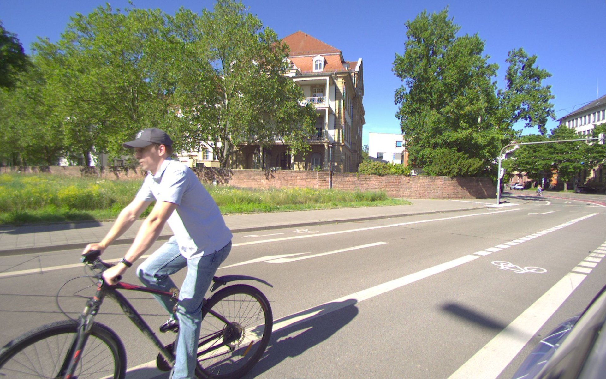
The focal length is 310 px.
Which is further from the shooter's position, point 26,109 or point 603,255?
point 26,109

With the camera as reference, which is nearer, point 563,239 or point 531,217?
point 563,239

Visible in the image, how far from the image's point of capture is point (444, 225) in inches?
481

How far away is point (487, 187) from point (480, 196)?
1.82m

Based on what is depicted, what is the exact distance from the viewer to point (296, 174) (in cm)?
3053

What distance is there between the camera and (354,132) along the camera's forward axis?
52.9 metres

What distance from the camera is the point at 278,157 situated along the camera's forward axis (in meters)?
45.8

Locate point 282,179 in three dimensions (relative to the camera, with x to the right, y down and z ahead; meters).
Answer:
(-1.61, -0.59, 30.84)

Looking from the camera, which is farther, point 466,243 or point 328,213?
point 328,213

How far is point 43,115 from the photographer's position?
36.6 metres

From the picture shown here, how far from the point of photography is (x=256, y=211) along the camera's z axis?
13750 millimetres

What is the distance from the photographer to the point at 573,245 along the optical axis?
8145mm

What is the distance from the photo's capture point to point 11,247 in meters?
6.58

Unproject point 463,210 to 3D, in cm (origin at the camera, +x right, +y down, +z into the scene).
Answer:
(1034, 150, 1965)

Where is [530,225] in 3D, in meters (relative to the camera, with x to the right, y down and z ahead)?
(9.38, 1.52, 12.71)

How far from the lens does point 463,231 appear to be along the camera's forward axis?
1070 centimetres

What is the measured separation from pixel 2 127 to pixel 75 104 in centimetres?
2166

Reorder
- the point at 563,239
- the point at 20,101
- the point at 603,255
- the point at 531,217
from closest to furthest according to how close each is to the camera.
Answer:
the point at 603,255
the point at 563,239
the point at 531,217
the point at 20,101

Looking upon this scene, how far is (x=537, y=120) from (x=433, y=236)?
2847 centimetres

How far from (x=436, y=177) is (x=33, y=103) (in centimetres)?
4420

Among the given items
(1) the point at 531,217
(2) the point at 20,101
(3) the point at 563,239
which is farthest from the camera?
(2) the point at 20,101

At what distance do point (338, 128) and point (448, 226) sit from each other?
31.5m

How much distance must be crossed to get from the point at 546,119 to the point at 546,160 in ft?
189
